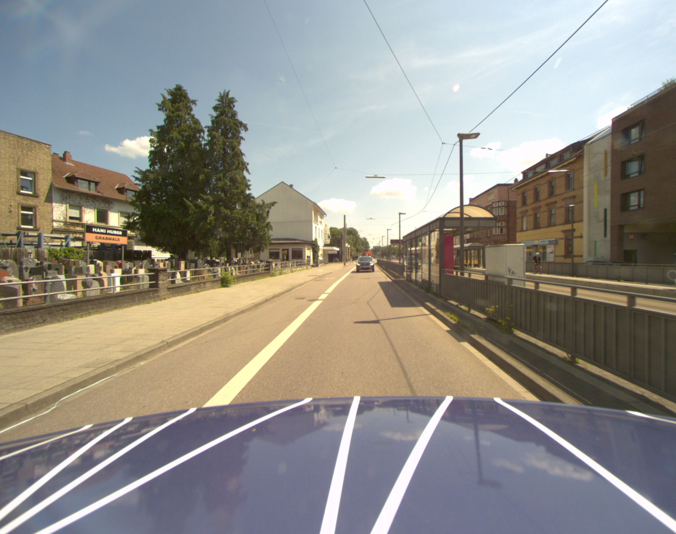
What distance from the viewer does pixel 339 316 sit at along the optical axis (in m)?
7.79

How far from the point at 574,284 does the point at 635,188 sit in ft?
55.5

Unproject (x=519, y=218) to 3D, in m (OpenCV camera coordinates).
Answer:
(27.93, -7.47, 39.62)

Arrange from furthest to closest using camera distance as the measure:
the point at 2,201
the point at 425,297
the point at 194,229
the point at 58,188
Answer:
1. the point at 58,188
2. the point at 2,201
3. the point at 194,229
4. the point at 425,297

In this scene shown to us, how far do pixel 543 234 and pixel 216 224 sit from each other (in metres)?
38.6

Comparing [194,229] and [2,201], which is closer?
[194,229]

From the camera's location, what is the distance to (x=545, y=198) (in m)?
33.5

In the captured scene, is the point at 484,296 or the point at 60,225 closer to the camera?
the point at 484,296

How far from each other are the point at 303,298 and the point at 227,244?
15427mm

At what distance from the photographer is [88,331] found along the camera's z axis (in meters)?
6.24

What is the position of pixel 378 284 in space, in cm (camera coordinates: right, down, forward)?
(221, 97, 1462)

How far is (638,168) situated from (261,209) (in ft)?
107

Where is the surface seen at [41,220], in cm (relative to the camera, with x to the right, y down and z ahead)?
(-2706, -430, 2707)

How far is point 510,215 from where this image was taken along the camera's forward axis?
45825mm

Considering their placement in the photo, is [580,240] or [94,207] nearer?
[580,240]

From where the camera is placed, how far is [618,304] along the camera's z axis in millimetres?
8682

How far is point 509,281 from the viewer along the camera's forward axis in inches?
187

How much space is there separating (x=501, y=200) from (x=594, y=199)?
66.2 feet

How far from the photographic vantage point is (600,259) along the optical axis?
80.5 feet

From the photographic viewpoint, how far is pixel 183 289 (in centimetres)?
1039

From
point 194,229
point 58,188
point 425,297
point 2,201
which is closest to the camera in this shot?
point 425,297

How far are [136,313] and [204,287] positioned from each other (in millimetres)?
3768

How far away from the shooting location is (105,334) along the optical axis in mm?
6075
